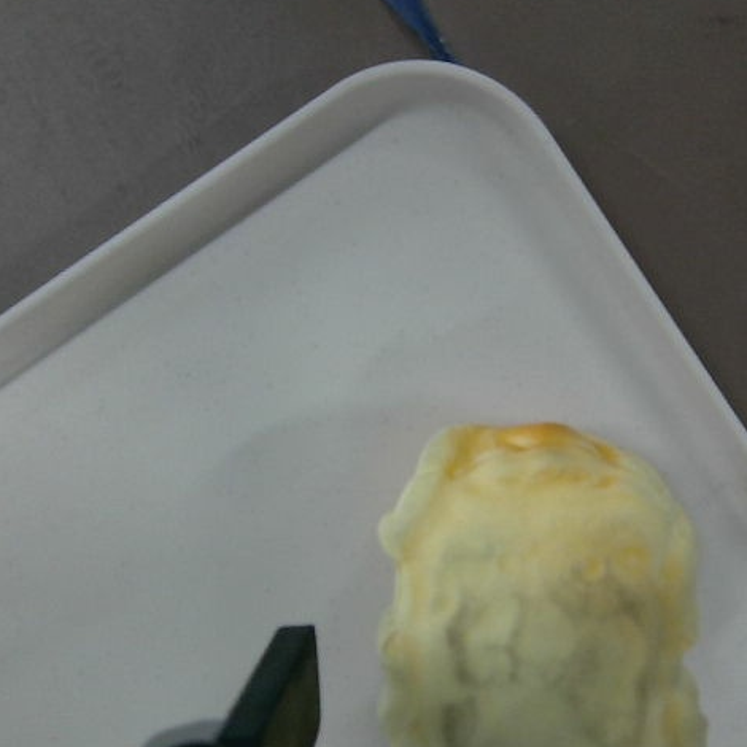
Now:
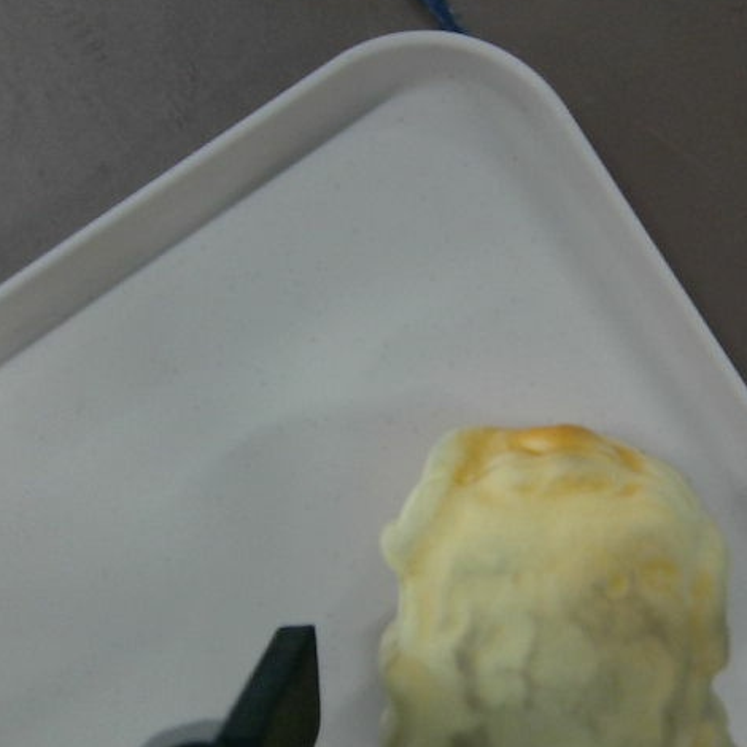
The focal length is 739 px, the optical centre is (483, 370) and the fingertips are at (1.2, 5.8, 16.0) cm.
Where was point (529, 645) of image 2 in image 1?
[514, 623]
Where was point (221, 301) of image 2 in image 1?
[230, 310]
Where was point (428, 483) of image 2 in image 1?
[421, 476]
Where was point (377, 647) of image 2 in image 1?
[376, 626]
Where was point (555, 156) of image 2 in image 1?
[538, 175]
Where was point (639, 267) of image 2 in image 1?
[618, 278]
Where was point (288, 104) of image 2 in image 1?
[291, 128]
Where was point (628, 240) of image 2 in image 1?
[607, 253]
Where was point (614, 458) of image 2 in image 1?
[592, 453]
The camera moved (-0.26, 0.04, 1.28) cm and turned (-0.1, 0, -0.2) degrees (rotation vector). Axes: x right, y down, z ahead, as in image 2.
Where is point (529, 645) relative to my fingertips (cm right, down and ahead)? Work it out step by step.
Match in image 1: (514, 623)
Lens distortion: small
Corrected for the turn = (514, 623) rotated by (0.1, 0, 0.2) degrees = (513, 622)
Disparity in y = 622 - 645 = -23 px
Pixels from centre = 622 - 370 = 252 px
Depth = (focal length * move down - pixels from centre * move ahead) / disparity = (739 * 0.04 - 252 * 1.28) / (-23) = (29.56 - 322.56) / (-23) = -293 / (-23) = 12.7 cm
Right of the camera = (x - centre x) * depth / focal length = (529 - 483) * 12.7 / 739 = 0.8 cm
Down from the camera = (y - centre y) * depth / focal length = (645 - 370) * 12.7 / 739 = 4.7 cm
Offset = (right, down, depth) - fingertips = (0.8, 4.7, 12.7) - (1.2, 5.8, 16.0) = (-0.4, -1.1, -3.3) cm
Would the fingertips close on that exact spot? maybe
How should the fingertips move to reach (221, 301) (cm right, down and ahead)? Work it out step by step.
Match in image 1: (230, 310)
Lens distortion: small
Corrected for the turn = (230, 310) rotated by (0.1, 0, 0.2) degrees = (230, 308)
Disparity in x = 230 - 221 = 9 px, too small to triangulate
Depth ≈ 15.9 cm
Right of the camera = (x - centre x) * depth / focal length = (221 - 483) * 15.9 / 739 = -5.6 cm
Down from the camera = (y - centre y) * depth / focal length = (301 - 370) * 15.9 / 739 = -1.5 cm
Offset = (right, down, depth) - fingertips = (-5.6, -1.5, 15.9) - (1.2, 5.8, 16.0) = (-6.8, -7.3, -0.1) cm
Would the fingertips close on that exact spot? no
